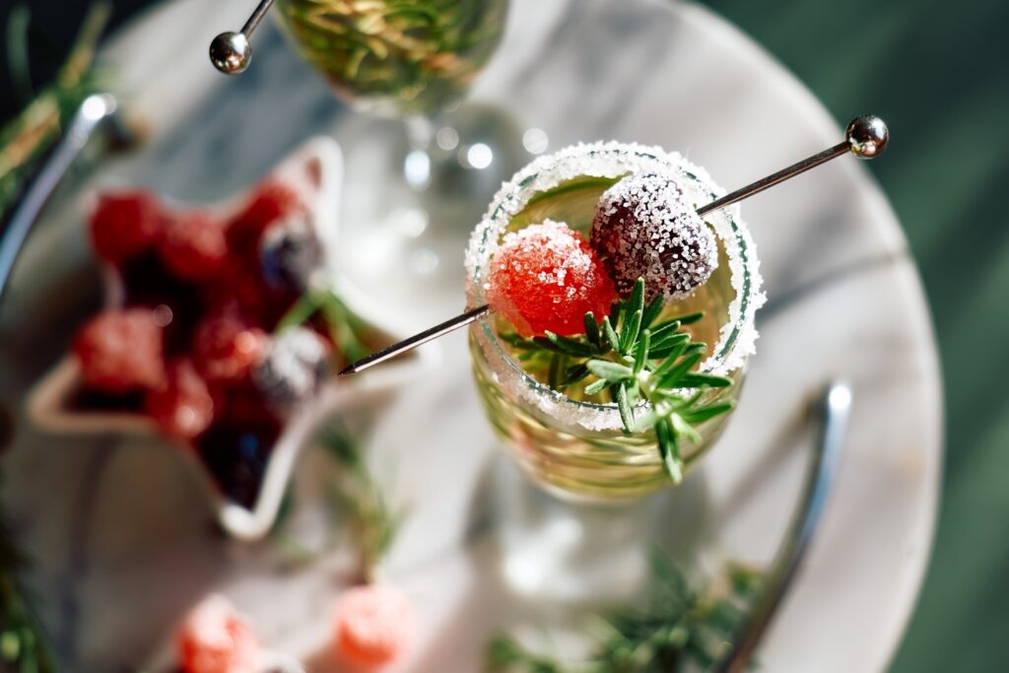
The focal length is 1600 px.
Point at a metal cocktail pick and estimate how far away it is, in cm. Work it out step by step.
Position in the image: (855, 143)
Endpoints: (339, 373), (884, 127)
Apparent size = √((884 − 339)² + (373 − 127)²) = 598 px
Physical size ≈ 10.5 cm
Depth = focal length × physical size ÷ apparent size = 1600 × 10.5 ÷ 598 = 28.1 cm
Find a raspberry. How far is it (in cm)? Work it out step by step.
Position in the image: (548, 281)
Endpoints: (491, 265), (616, 298)
Apparent size = √((616 − 491)² + (298 − 265)²) = 129 px
Physical size ≈ 2.3 cm
Depth = focal length × physical size ÷ apparent size = 1600 × 2.3 ÷ 129 = 28.5 cm
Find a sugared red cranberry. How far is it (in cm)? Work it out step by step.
Position in the image: (653, 238)
Endpoints: (606, 190), (700, 286)
Apparent size = √((700 − 606)² + (286 − 190)²) = 134 px
Physical size ≈ 2.3 cm
Depth = focal length × physical size ÷ apparent size = 1600 × 2.3 ÷ 134 = 27.5 cm
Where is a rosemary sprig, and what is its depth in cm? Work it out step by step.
Position in the image: (636, 370)
Endpoints: (503, 334), (722, 413)
Apparent size = √((722 − 503)² + (413 − 334)²) = 233 px
Physical size ≈ 4.0 cm
Depth = focal length × physical size ÷ apparent size = 1600 × 4.0 ÷ 233 = 27.5 cm
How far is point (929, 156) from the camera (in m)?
0.507
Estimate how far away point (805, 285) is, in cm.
40.1
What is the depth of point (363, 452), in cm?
40.1
